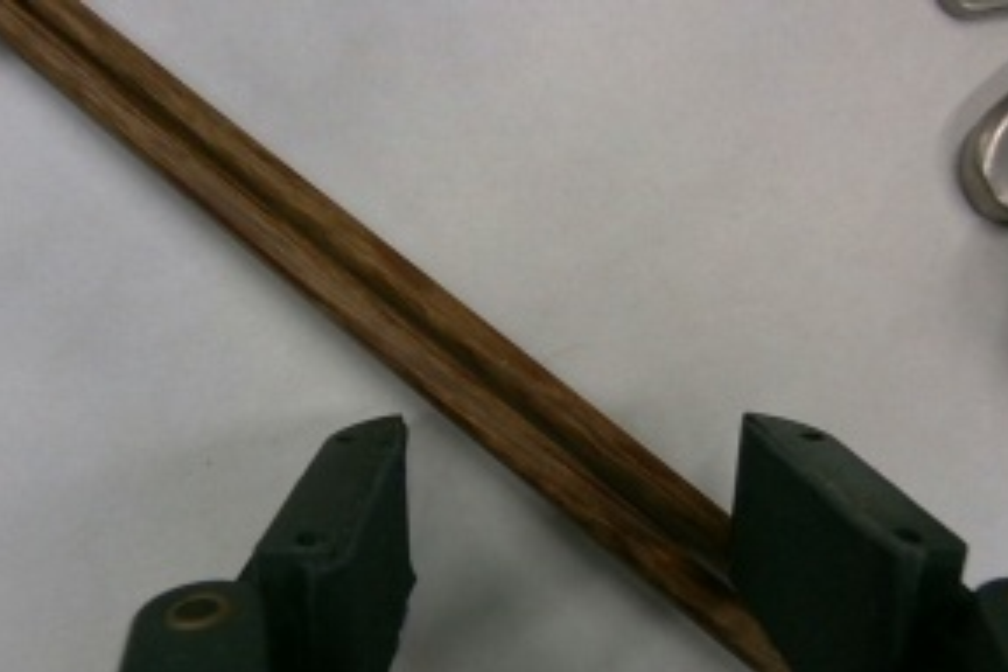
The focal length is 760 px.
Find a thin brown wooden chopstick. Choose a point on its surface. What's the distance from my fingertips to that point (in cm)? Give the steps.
Where the fingertips would meet: pixel (575, 470), depth ≈ 11.4 cm
Thin brown wooden chopstick: pixel (642, 512), depth ≈ 11.2 cm
Ahead = object depth − fingertip depth = 11.2 − 11.4 = -0.2 cm
Right of the fingertips ≈ 1.0 cm
Down from the fingertips ≈ 0.6 cm
Total distance = √(ahead² + right² + down²) = √((-0.2)² + 1.0² + 0.6²) = 1.2 cm
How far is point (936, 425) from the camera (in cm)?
12.6
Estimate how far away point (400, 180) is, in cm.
11.3
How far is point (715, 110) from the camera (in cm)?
12.3
